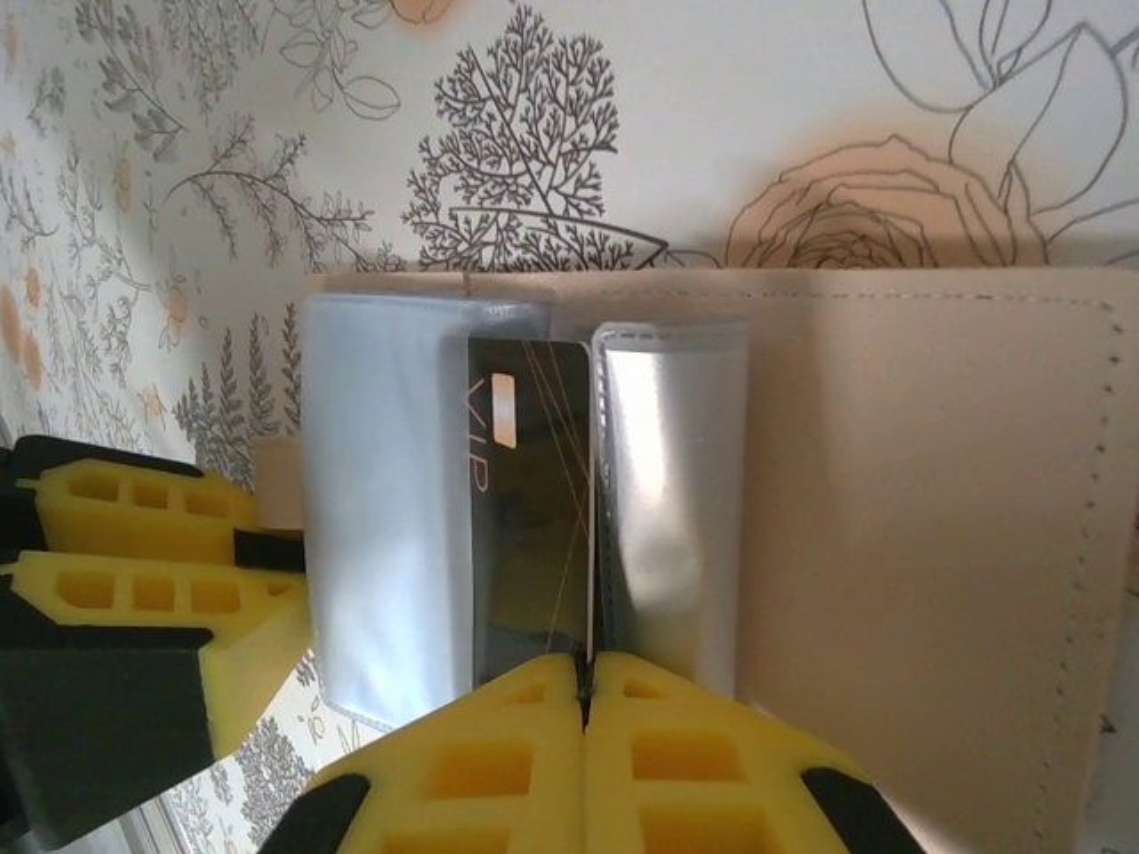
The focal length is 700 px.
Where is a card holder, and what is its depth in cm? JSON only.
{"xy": [670, 399], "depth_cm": 8.7}
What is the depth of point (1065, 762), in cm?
7.9
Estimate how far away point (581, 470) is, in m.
0.102
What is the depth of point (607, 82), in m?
0.108
